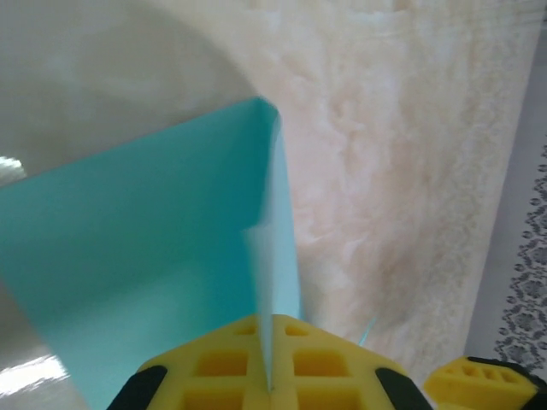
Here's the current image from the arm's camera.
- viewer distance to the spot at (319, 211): 6.6 in
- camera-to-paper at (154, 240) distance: 4.1 in
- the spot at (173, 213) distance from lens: 4.2 in
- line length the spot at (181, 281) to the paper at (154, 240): 0.8 in
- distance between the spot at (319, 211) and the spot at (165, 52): 4.0 in
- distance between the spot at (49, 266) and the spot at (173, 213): 1.4 in
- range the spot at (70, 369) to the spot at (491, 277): 27.6 in
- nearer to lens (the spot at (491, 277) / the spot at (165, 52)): the spot at (165, 52)
